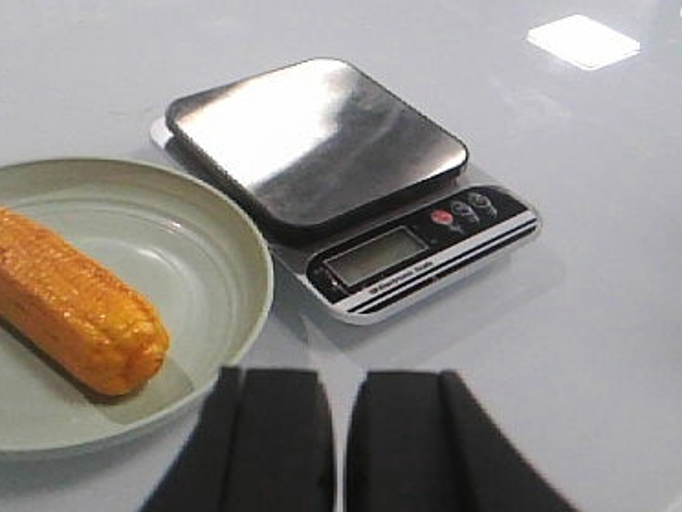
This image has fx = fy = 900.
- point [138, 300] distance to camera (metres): 0.388
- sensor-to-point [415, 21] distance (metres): 0.732
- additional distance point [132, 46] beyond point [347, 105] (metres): 0.118
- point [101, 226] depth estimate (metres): 0.482
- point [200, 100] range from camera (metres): 0.534
